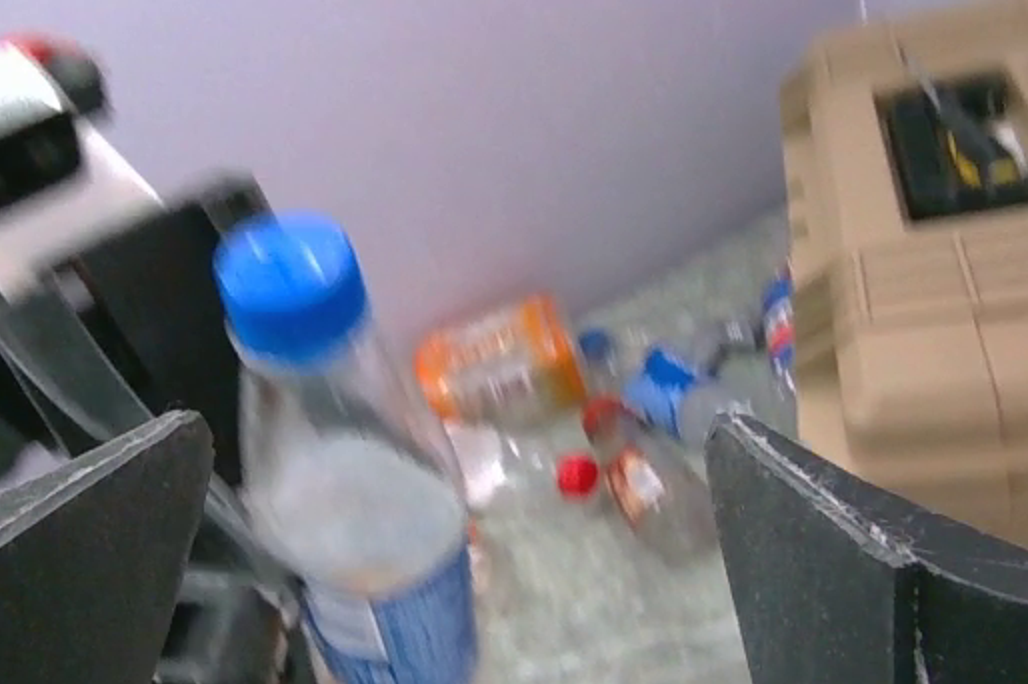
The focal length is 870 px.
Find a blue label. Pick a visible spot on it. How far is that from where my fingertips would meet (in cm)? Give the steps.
Where the fingertips would meet: at (458, 433), depth ≈ 14.9 cm
Blue label: at (397, 643), depth ≈ 25.5 cm
Ahead = object depth − fingertip depth = 25.5 − 14.9 = 10.6 cm
Right of the fingertips ≈ -2.2 cm
Down from the fingertips ≈ 7.5 cm
Straight-line distance = √(ahead² + right² + down²) = √(10.6² + (-2.2)² + 7.5²) = 13.2 cm
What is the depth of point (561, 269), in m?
0.856
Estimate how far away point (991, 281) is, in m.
0.398
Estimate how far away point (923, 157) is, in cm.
49.5
